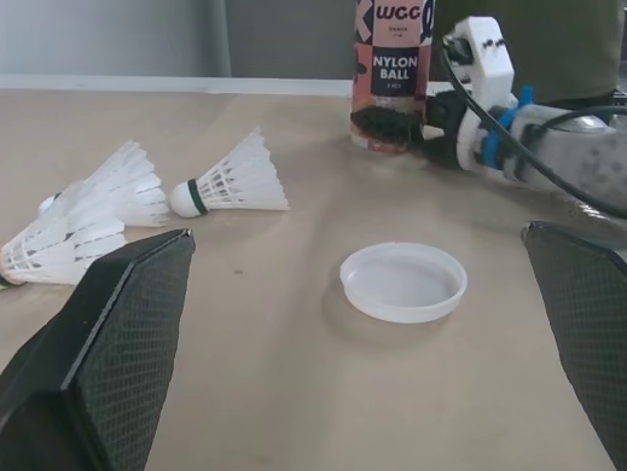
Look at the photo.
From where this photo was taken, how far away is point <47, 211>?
I'd estimate 27.5 cm.
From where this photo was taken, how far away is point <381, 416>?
I'd estimate 20.8 cm.
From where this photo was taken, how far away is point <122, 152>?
I'd estimate 31.1 cm.
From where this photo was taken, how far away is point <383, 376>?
I'd estimate 22.8 cm.
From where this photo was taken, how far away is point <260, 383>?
I'd estimate 22.4 cm.
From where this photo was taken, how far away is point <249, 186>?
I'd estimate 34.5 cm.
